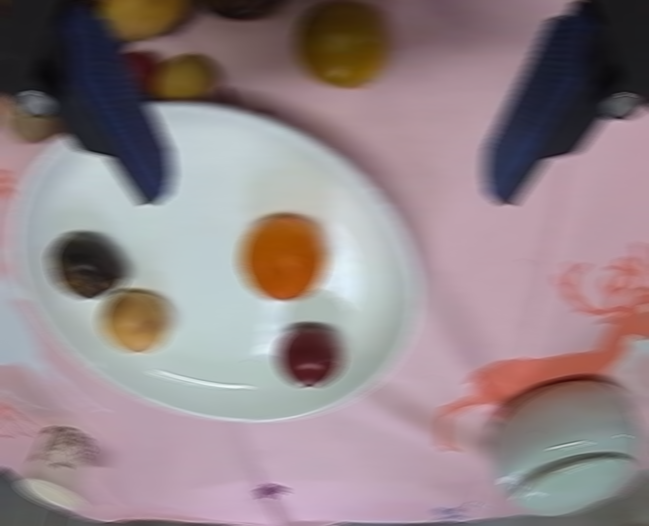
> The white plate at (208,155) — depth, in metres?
Roughly 0.238 metres
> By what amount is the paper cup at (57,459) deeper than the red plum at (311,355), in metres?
Roughly 0.098 metres
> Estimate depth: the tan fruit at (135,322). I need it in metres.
Roughly 0.287 metres
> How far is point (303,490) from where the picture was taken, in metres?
Roughly 0.478 metres
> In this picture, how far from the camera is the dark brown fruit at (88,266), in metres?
Roughly 0.261 metres
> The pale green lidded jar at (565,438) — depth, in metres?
Roughly 0.310 metres
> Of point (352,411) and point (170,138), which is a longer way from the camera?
Point (352,411)
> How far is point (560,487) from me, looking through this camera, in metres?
Roughly 0.311 metres
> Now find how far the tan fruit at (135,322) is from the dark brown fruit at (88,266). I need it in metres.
Roughly 0.050 metres
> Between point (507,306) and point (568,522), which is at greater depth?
Point (568,522)
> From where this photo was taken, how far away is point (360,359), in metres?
Roughly 0.314 metres
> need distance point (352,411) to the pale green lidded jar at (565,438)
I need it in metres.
Roughly 0.178 metres
